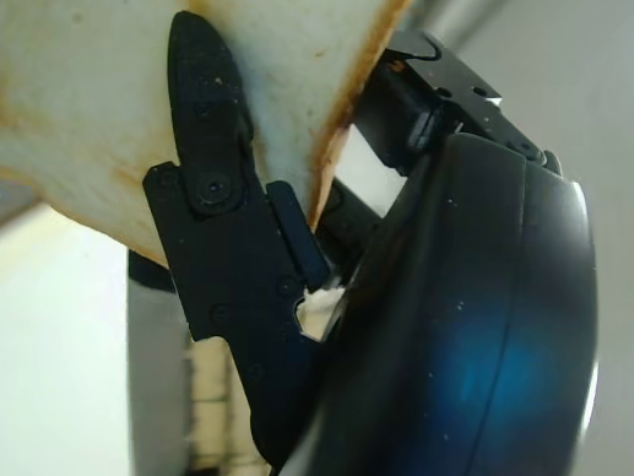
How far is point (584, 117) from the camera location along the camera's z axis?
1.804 m

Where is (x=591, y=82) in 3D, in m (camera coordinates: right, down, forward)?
(1.386, -0.781, 1.749)

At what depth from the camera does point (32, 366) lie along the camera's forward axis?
0.350m

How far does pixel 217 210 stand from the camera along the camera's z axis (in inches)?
3.02

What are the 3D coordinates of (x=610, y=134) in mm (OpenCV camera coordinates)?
(1405, -495, 1672)

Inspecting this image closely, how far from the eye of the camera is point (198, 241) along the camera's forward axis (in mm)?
77

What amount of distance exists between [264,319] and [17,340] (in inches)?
14.22

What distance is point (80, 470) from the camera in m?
0.430

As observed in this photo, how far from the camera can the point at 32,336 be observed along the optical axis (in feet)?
1.137

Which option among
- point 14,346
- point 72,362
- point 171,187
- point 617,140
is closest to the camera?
point 171,187

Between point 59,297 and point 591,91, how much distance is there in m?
2.292

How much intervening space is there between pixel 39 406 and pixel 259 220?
41.2 cm

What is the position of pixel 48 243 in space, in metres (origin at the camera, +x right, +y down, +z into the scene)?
(-0.250, 0.005, 0.353)

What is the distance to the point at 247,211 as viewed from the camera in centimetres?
7.8

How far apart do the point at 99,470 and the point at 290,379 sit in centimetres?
54.4

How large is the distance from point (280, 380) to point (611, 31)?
7.694 feet

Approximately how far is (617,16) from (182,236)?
2343mm

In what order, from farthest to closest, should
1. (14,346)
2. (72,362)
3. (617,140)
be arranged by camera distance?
1. (617,140)
2. (72,362)
3. (14,346)

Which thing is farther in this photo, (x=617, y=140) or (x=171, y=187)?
(x=617, y=140)

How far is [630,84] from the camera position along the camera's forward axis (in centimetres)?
156.2

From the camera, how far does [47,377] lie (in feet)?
1.218
